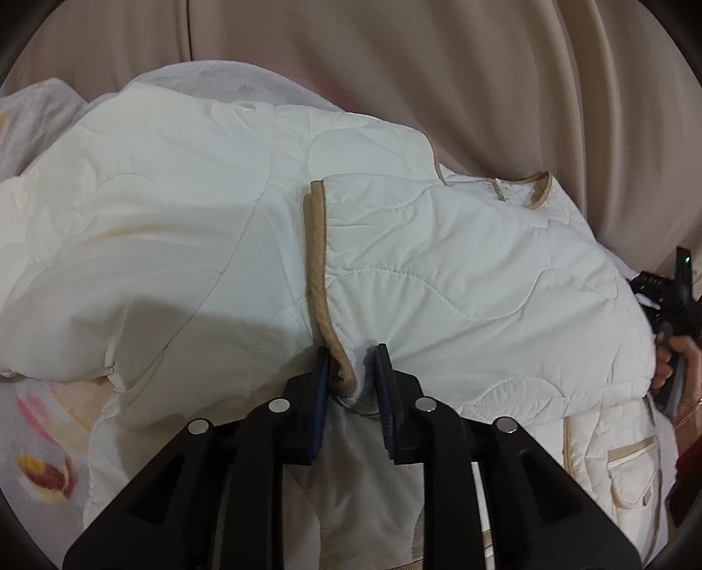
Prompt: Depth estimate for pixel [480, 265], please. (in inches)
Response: 5.6 inches from the camera.

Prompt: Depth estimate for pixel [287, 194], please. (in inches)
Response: 5.3 inches from the camera.

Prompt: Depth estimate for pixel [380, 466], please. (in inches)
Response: 3.9 inches from the camera.

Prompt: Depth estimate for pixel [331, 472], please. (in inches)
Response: 3.7 inches from the camera.

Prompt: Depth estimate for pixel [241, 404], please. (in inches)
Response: 3.8 inches from the camera.

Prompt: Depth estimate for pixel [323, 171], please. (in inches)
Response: 6.2 inches from the camera.

